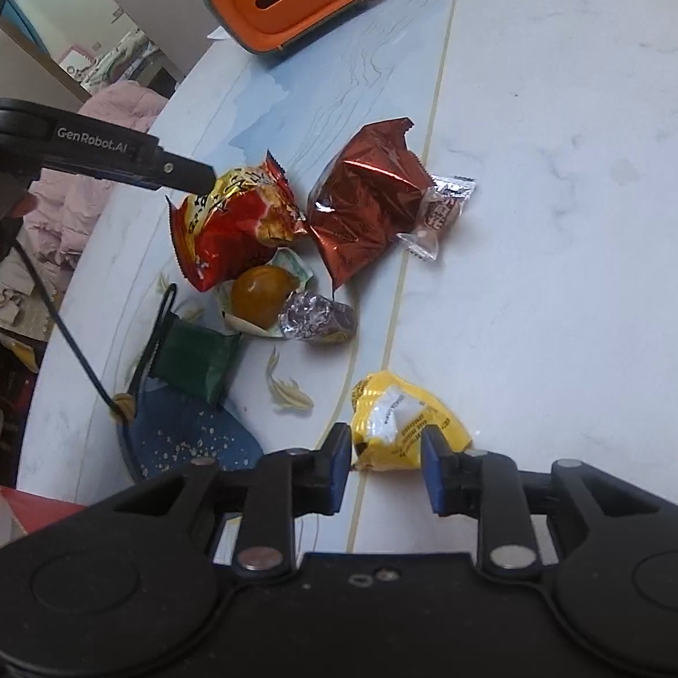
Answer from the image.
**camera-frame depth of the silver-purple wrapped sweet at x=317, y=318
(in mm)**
225 mm

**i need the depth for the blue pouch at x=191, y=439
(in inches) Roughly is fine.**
11 in

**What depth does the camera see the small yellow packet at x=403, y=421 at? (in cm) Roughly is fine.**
14 cm

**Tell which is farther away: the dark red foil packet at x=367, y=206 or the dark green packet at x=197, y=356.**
the dark green packet

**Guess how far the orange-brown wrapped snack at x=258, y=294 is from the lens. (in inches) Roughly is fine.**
10 in

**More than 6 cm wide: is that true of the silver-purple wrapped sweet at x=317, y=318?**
no

